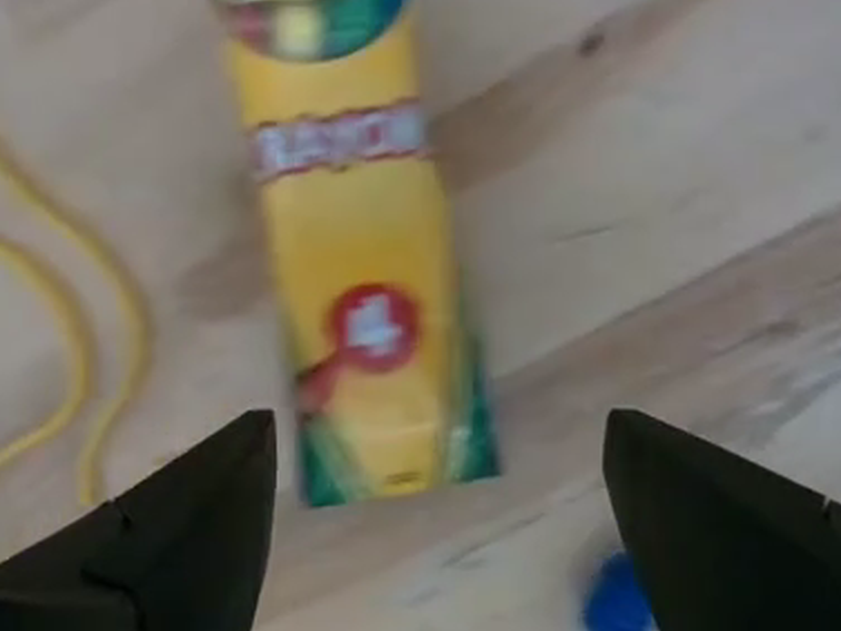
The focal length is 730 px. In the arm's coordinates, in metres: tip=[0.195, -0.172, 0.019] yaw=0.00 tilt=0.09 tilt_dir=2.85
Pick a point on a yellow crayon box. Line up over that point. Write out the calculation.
Yellow crayon box: pixel (342, 190)
Spot straight below the gripper: (439, 403)
Gap right in the picture ≈ -0.015 m
Gap up in the picture ≈ 0.035 m
Picture right, in the arm's axes = (cos(yaw), sin(yaw)) = (cos(0.00), sin(0.00)) = (1.000, 0.000)
Picture up, in the arm's axes = (-sin(yaw), cos(yaw)) = (0.000, 1.000)
Move = gap right × picture right + gap up × picture up = -0.015 × (1.000, 0.000) + 0.035 × (0.000, 1.000) = (-0.015, 0.035) m
Target = tip + move = (0.195, -0.172) + (-0.015, 0.035) = (0.180, -0.137) m
Length of the move = √((-0.015)² + 0.035²) = 0.038 m
Lined up to begin with (within 0.02 m)? 0.038 ≥ 0.02, so no
